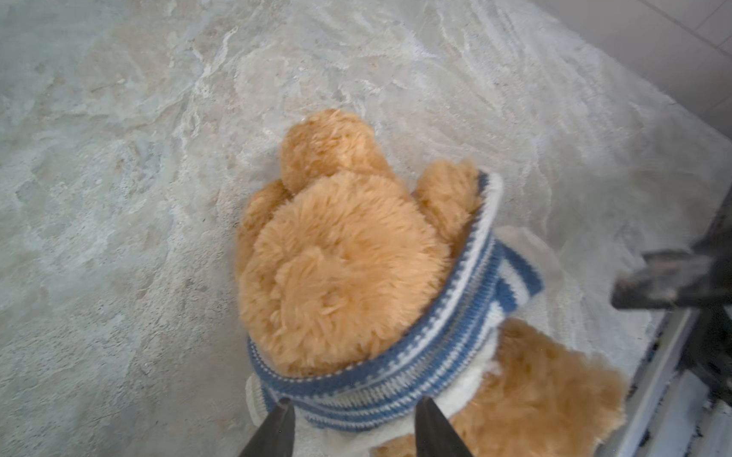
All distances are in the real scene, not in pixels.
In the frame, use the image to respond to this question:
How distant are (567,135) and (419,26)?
0.246 m

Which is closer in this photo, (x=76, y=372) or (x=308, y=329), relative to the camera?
(x=308, y=329)

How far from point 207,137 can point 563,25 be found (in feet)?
1.865

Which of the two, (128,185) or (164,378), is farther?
(128,185)

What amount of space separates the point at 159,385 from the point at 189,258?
0.091m

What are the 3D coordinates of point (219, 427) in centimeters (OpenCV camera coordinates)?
(-10.2, 12.9, 18.6)

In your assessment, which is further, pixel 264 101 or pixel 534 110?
pixel 534 110

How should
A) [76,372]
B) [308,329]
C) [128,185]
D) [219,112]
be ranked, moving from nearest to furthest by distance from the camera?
[308,329] < [76,372] < [128,185] < [219,112]

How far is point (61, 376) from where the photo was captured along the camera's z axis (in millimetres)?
183

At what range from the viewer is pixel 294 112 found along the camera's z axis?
32.5 centimetres

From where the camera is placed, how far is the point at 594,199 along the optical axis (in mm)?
340

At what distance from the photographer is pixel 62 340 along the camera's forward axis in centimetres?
19.3

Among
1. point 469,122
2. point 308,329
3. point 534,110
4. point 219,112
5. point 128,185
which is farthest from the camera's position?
point 534,110

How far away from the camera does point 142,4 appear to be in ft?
1.193

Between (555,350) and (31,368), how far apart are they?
33.3 cm

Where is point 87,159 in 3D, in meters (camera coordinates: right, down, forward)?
(-0.259, -0.060, 0.259)

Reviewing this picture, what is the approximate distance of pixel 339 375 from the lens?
0.370ft

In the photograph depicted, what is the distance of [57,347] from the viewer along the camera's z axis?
19.0 centimetres

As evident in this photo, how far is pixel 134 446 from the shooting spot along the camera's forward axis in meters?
0.173

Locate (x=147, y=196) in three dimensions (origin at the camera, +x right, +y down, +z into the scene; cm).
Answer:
(-19.8, -2.7, 25.2)

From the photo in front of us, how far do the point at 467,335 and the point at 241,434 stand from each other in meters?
0.169

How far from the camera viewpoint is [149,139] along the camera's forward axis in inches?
10.99

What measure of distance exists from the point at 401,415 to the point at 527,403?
0.061 metres
